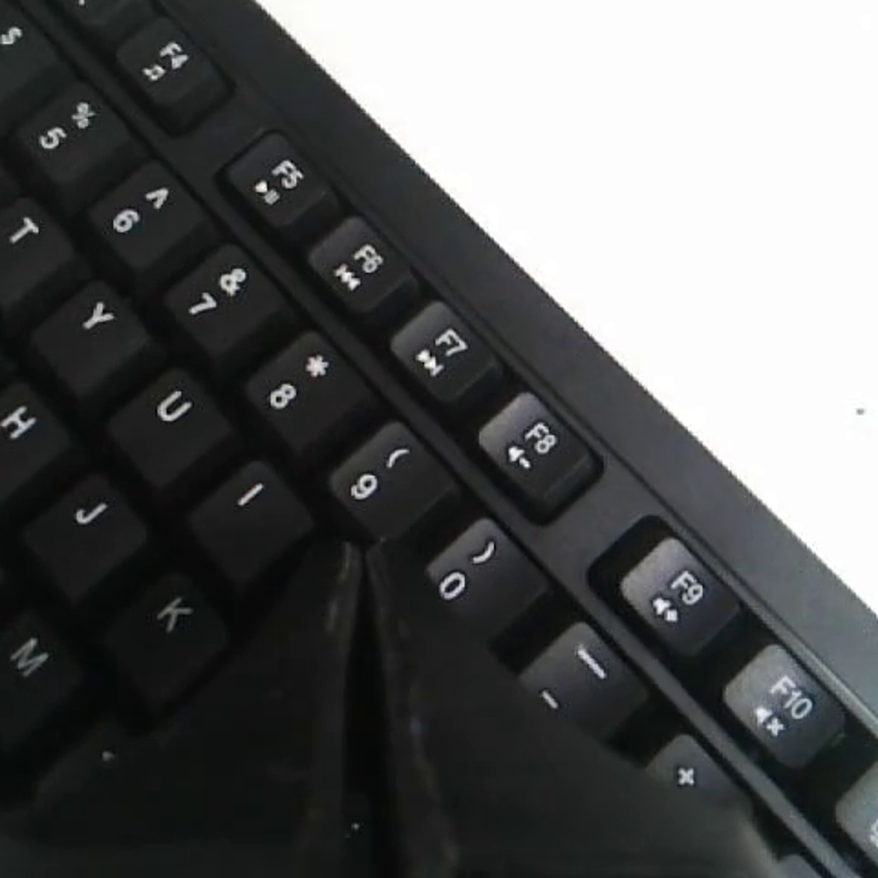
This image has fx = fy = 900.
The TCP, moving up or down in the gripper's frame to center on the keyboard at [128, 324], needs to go 0.04 meters up.
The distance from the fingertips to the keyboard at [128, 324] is 0.06 meters.
